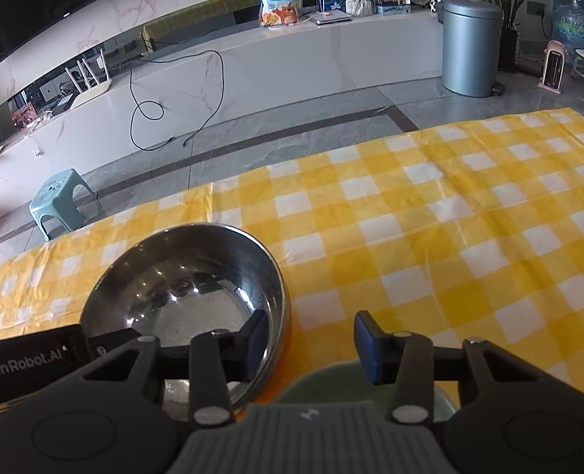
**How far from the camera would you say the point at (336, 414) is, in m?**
Its depth is about 0.056 meters.

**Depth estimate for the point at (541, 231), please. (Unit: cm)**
21.9 centimeters from the camera.

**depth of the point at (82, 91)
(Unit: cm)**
About 113.6 centimeters from the camera.

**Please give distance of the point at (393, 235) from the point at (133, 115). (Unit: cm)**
That's roughly 120.3 centimeters.

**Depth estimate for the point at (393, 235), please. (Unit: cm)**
The camera is 24.8 centimeters from the point at (393, 235).

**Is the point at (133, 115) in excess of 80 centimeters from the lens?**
yep

